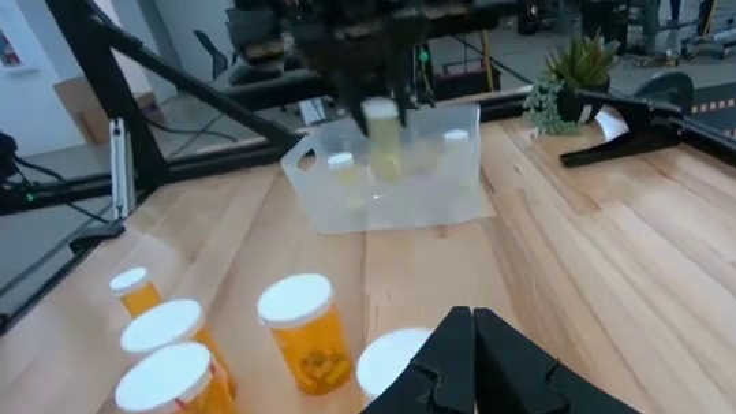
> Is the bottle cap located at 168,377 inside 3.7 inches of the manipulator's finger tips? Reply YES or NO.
NO.
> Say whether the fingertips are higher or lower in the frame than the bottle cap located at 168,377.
Higher.
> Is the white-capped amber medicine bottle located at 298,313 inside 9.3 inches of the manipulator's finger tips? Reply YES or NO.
YES.
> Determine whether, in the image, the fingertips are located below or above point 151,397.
Above.
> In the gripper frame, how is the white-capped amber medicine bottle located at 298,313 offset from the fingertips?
Left by 3.5 inches, down by 2.7 inches and forward by 5.0 inches.
